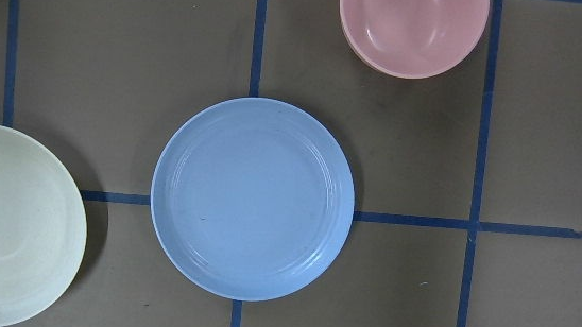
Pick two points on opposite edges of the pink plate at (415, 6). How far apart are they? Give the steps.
Real size ≈ 13.2 cm
Edge pixels: (341, 14), (486, 14)
Size in pixels = 486 - 341 = 145 px
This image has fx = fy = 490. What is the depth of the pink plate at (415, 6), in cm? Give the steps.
Depth = focal length * real size / size in pixels = 490 * 13.2 / 145 = 44.6 cm
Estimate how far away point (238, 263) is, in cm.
51.1
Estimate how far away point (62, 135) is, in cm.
50.2
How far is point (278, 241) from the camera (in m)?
0.511
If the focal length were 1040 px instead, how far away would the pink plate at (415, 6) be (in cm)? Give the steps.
Depth = focal length * real size / size in pixels = 1040 * 13.2 / 145 = 94.7 cm
